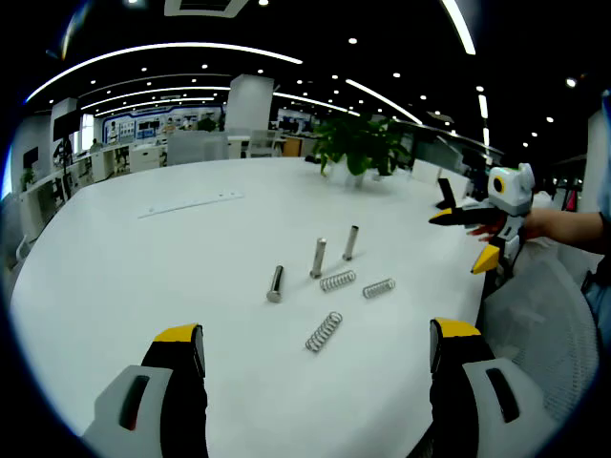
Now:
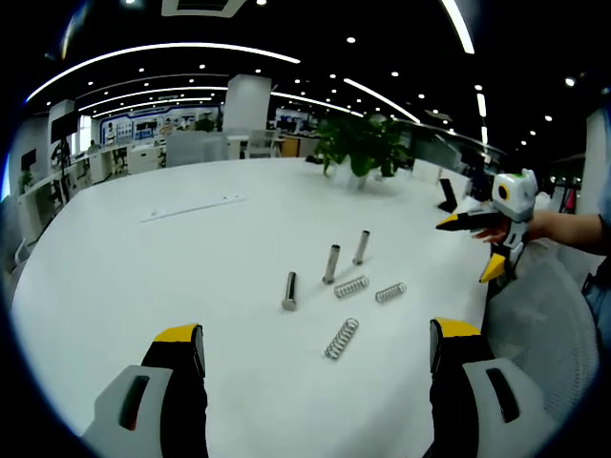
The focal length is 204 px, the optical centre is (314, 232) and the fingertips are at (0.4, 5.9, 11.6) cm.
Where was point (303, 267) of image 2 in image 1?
[290, 261]
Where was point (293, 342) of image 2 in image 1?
[275, 333]
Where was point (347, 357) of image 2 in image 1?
[329, 350]
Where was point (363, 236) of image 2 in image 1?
[352, 231]
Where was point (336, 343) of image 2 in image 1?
[318, 335]
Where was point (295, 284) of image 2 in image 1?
[281, 278]
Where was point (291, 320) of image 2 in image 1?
[276, 312]
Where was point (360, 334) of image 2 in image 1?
[343, 328]
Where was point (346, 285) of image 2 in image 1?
[332, 279]
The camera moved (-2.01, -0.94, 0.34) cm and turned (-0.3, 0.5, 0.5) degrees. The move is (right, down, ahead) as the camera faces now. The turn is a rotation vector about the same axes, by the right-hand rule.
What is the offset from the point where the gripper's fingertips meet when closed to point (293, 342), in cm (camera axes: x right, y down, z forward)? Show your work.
Same point in image 1: (275, 333)
Lens distortion: too large to triangulate
Depth by eye ≈ 19.1 cm
Right of the camera ≈ -2.2 cm
Down from the camera ≈ 11.5 cm
From the fingertips = (right, down, depth) − fingertips = (-2.2, 11.5, 19.1) − (0.4, 5.9, 11.6) = (-2.6, 5.6, 7.5) cm
Would closing now pinch that exact spot? no
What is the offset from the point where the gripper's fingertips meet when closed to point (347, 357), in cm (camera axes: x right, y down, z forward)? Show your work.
Same point in image 1: (329, 350)
Lens distortion: too large to triangulate
Depth by eye ≈ 18.1 cm
Right of the camera ≈ 3.5 cm
Down from the camera ≈ 13.0 cm
From the fingertips = (right, down, depth) − fingertips = (3.5, 13.0, 18.1) − (0.4, 5.9, 11.6) = (3.1, 7.1, 6.5) cm
Would closing now pinch that exact spot? no
